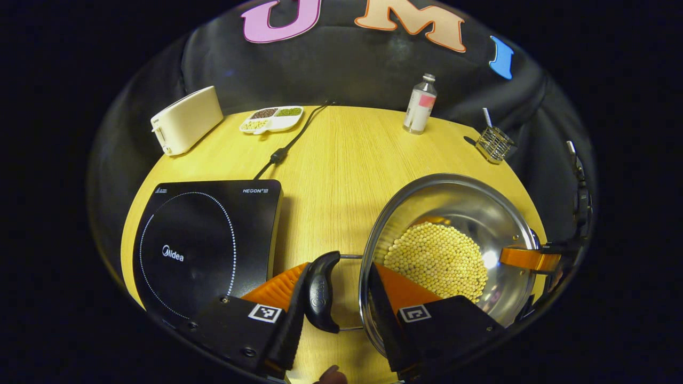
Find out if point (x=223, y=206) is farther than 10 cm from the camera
Yes
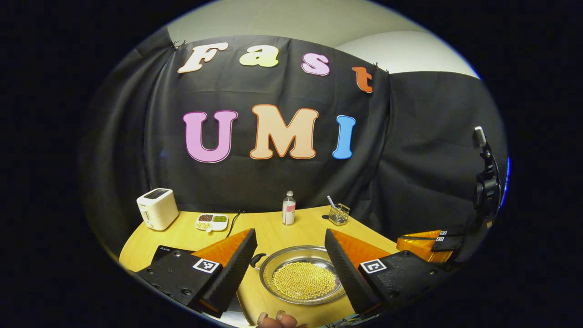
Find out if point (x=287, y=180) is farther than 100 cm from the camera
No
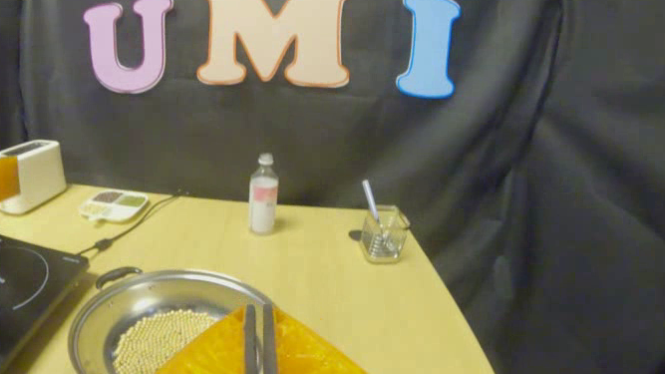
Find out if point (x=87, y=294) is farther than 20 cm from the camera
Yes
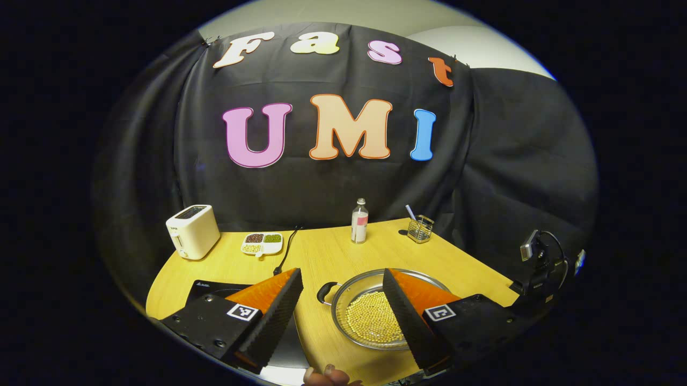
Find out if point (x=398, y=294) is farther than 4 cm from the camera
Yes
